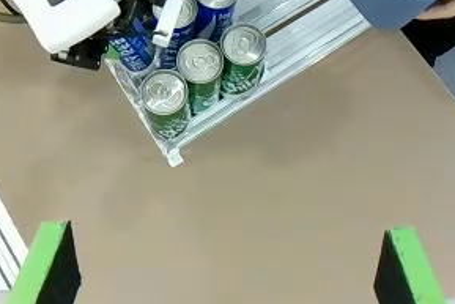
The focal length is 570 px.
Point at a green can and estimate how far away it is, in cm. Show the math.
Position in the image: (162, 90)
Endpoints: (144, 106), (188, 103)
Span in pixels = sqrt((188 - 144)^2 + (106 - 103)^2) = 44 px
Real span: about 4.7 cm
Depth = focal length * real span / span in pixels = 570 * 4.7 / 44 = 60.9 cm
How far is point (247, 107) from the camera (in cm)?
74.6
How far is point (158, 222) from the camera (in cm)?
69.5
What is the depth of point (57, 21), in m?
0.408
